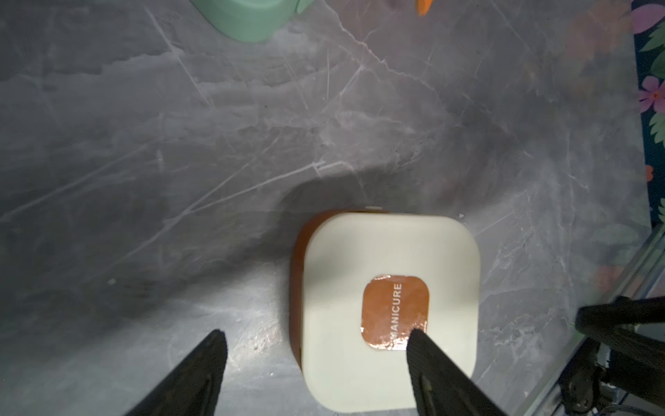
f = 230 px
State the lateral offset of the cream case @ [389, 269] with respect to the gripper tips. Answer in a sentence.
It's 3.5 cm right.
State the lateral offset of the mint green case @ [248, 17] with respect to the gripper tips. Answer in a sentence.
It's 3.7 cm left.
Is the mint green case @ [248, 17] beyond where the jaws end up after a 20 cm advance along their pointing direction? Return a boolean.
false
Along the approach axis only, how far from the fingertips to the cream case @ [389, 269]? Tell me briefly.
The cream case @ [389, 269]: 3.3 cm.
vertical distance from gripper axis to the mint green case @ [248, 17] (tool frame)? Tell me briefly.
11.5 cm up.
